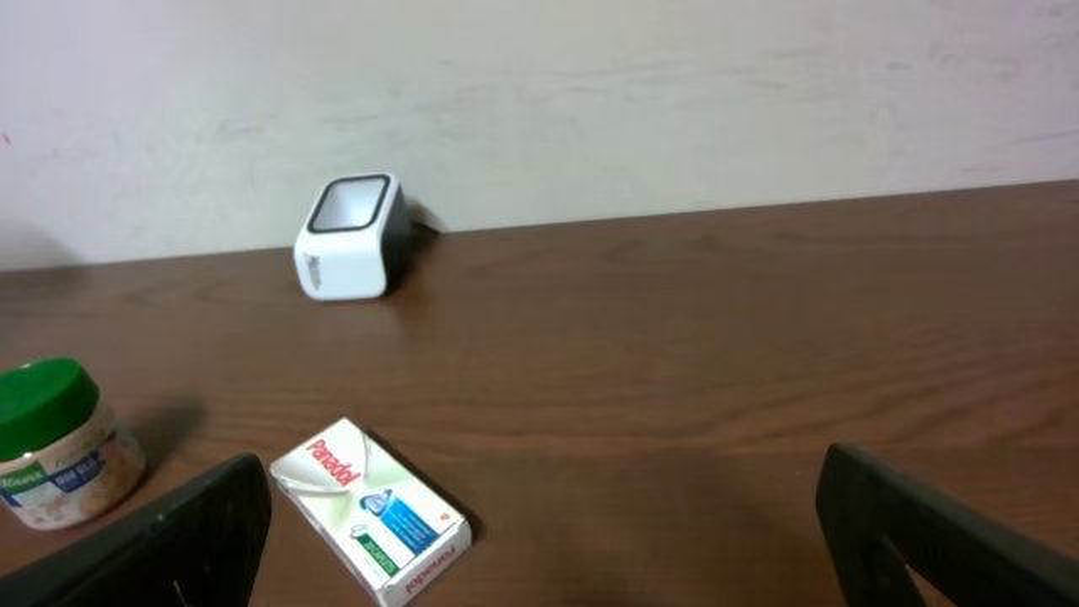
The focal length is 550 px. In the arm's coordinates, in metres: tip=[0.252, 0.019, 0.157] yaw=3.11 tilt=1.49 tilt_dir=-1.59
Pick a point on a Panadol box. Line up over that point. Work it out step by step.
Panadol box: pixel (395, 531)
Spot straight below the gripper: below the picture
Gap right in the picture ≈ -0.088 m
Gap up in the picture ≈ 0.108 m
Picture right, in the arm's axes = (cos(yaw), sin(yaw)) = (cos(3.11), sin(3.11)) = (-1.000, 0.032)
Picture up, in the arm's axes = (-sin(yaw), cos(yaw)) = (-0.032, -1.000)
Move = gap right × picture right + gap up × picture up = -0.088 × (-1.000, 0.032) + 0.108 × (-0.032, -1.000) = (0.085, -0.111) m
New position = tip + move = (0.252, 0.019) + (0.085, -0.111) = (0.337, -0.092) m
Length of the move = √(0.085² + (-0.111)²) = 0.140 m
Lined up to begin with (within 0.02 m)? 0.140 ≥ 0.02, so no
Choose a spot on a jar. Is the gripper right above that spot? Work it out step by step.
Jar: pixel (73, 461)
Spot straight below the gripper: below the picture
Gap right in the picture ≈ -0.280 m
Gap up in the picture ≈ 0.156 m
Picture right, in the arm's axes = (cos(yaw), sin(yaw)) = (cos(3.11), sin(3.11)) = (-1.000, 0.032)
Picture up, in the arm's axes = (-sin(yaw), cos(yaw)) = (-0.032, -1.000)
Move = gap right × picture right + gap up × picture up = -0.280 × (-1.000, 0.032) + 0.156 × (-0.032, -1.000) = (0.275, -0.165) m
New position = tip + move = (0.252, 0.019) + (0.275, -0.165) = (0.527, -0.146) m
Length of the move = √(0.275² + (-0.165)²) = 0.321 m
Lined up (within 0.02 m)? 0.321 ≥ 0.02, so no
